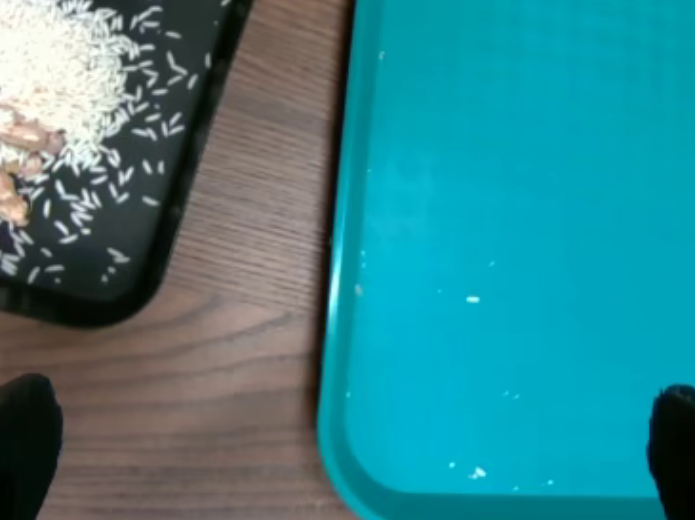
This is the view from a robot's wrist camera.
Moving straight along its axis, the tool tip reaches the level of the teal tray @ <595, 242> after 20.3 cm.
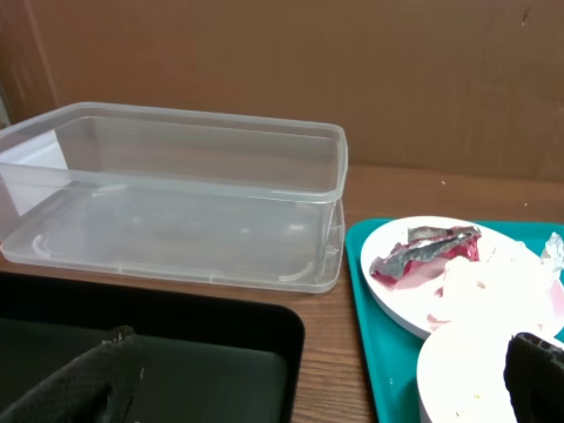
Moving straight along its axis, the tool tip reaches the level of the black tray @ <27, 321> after 15.5 cm.
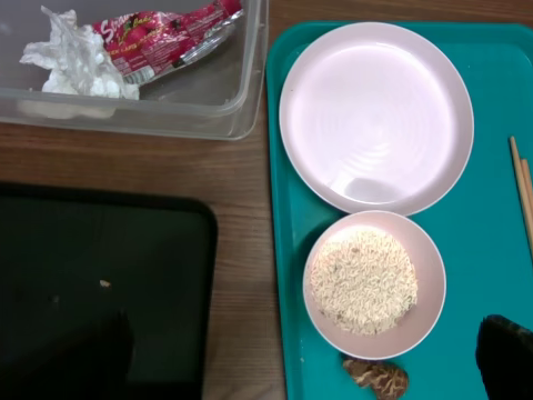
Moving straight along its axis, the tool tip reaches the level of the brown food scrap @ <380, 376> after 13.8 cm.
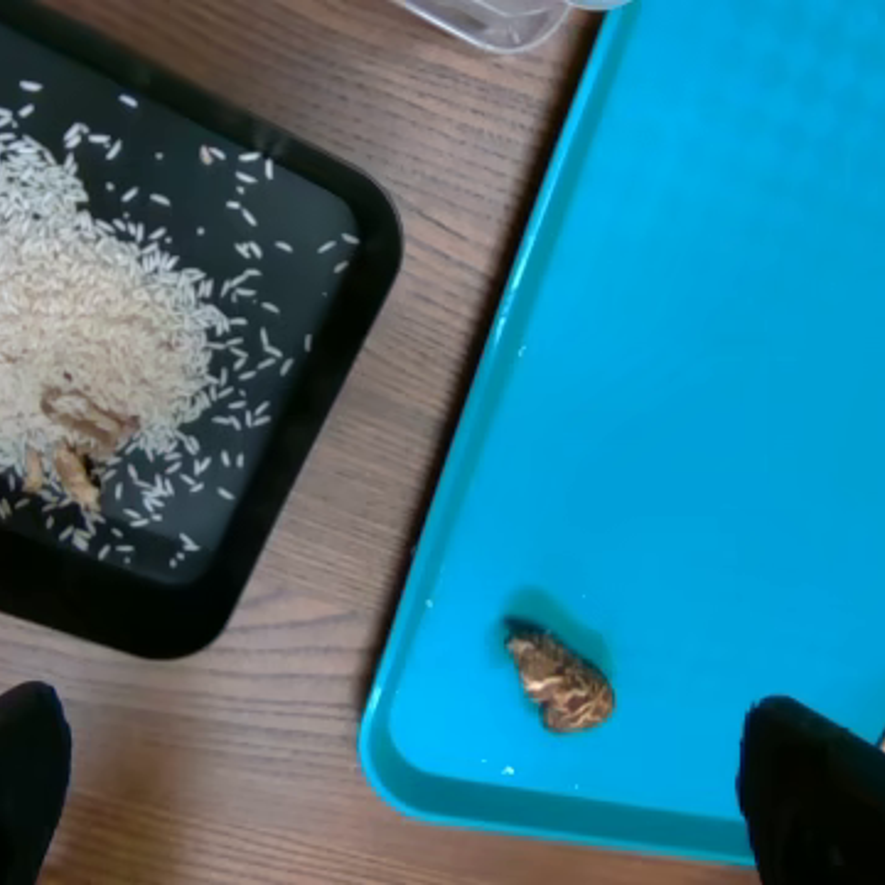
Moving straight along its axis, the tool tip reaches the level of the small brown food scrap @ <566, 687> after 18.2 cm.
